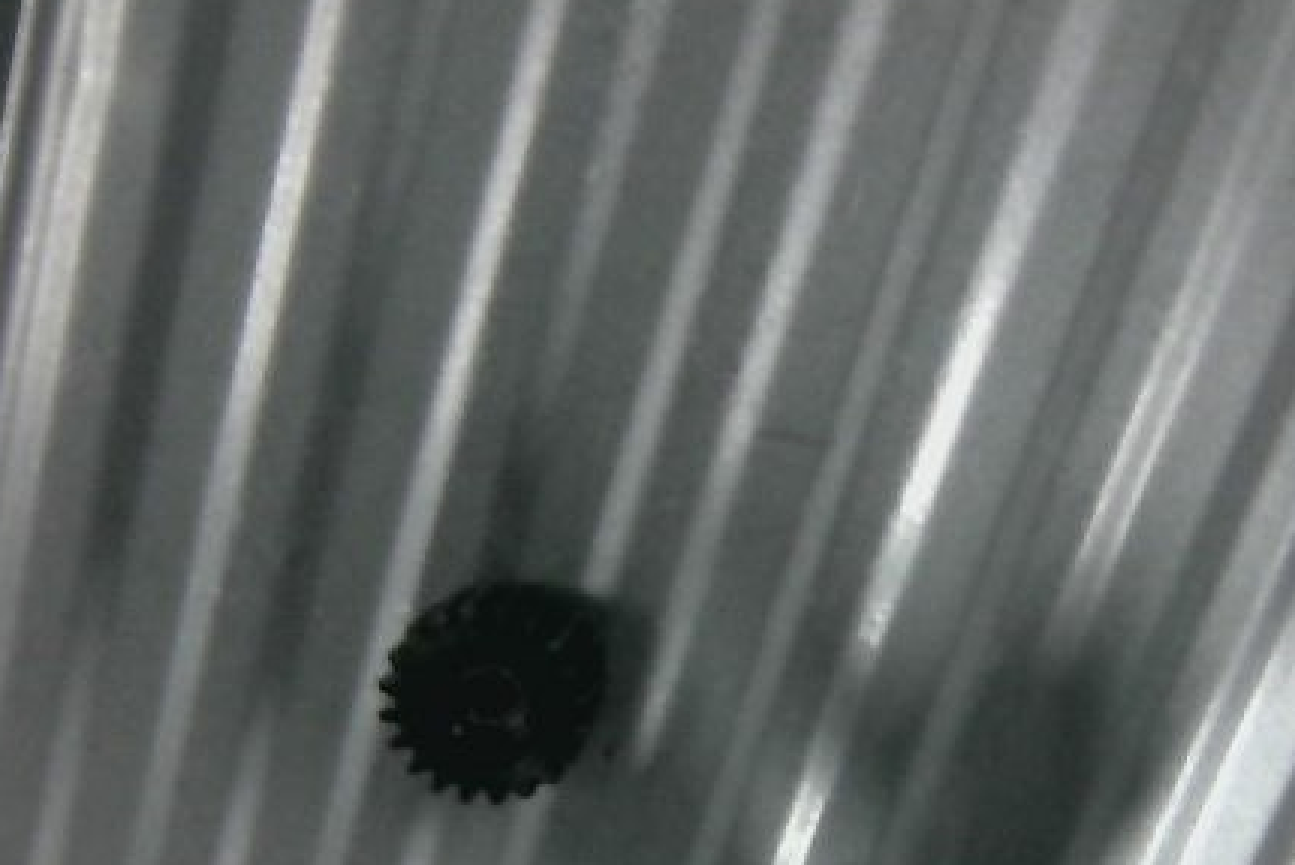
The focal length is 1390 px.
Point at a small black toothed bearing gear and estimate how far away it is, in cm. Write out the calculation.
Position in the image: (495, 673)
Edge pixels: (383, 691), (603, 691)
Apparent size = 603 - 383 = 220 px
True size: about 2.2 cm
Depth = focal length * true size / apparent size = 1390 * 2.2 / 220 = 13.9 cm
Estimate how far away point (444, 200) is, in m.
0.139
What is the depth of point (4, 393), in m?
0.145
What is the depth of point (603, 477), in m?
0.146
